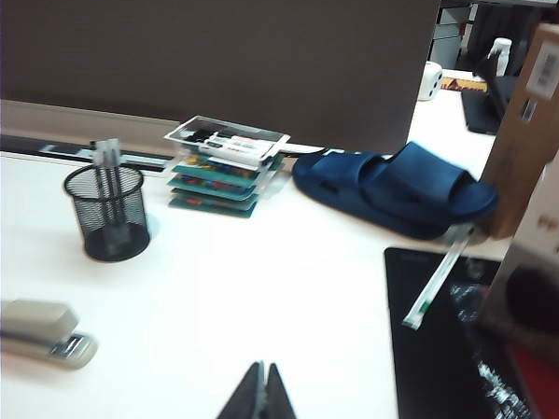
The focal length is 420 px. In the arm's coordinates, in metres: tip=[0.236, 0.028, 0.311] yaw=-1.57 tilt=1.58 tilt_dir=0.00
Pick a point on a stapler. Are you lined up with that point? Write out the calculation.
Stapler: at (43, 333)
Going straight down, the gripper lands: below the picture
Offset right in the picture ≈ -0.222 m
Offset up in the picture ≈ 0.213 m
Picture right, in the arm's axes = (cos(yaw), sin(yaw)) = (cos(-1.57), sin(-1.57)) = (0.001, -1.000)
Picture up, in the arm's axes = (-sin(yaw), cos(yaw)) = (1.000, 0.001)
Move = offset right × picture right + offset up × picture up = -0.222 × (0.001, -1.000) + 0.213 × (1.000, 0.001) = (0.213, 0.222) m
Target = tip + move = (0.236, 0.028) + (0.213, 0.222) = (0.449, 0.250) m
Distance to move = √(0.213² + 0.222²) = 0.308 m
Lined up (within 0.02 m)? 0.308 ≥ 0.02, so no
